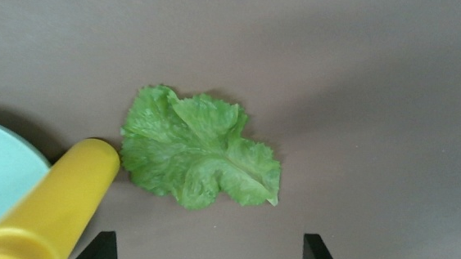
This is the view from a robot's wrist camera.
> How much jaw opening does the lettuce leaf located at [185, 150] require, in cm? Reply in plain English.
The estimated width of the lettuce leaf located at [185, 150] is 10.6 centimeters.
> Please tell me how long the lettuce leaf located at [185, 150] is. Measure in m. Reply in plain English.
The overall length of the lettuce leaf located at [185, 150] works out to 0.153 meters.
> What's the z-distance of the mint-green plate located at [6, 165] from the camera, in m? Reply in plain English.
The range from the camera to the mint-green plate located at [6, 165] is 0.294 meters.
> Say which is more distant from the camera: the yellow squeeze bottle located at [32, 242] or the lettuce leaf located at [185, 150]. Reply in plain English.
Of the yellow squeeze bottle located at [32, 242] and the lettuce leaf located at [185, 150], the one with the larger depth is the lettuce leaf.
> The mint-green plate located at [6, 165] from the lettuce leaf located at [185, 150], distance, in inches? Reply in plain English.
A straight line from the mint-green plate located at [6, 165] to the lettuce leaf located at [185, 150] would be 6.6 inches long.
